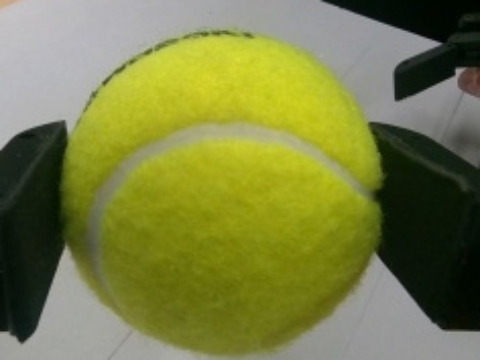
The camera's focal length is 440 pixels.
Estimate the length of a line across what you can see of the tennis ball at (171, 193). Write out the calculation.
True size ~ 6.4 cm
Edge pixels: (62, 193), (373, 193)
Size in pixels = 373 - 62 = 311 px
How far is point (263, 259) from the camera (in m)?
0.080
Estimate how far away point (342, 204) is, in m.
0.081
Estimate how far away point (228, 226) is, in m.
0.078
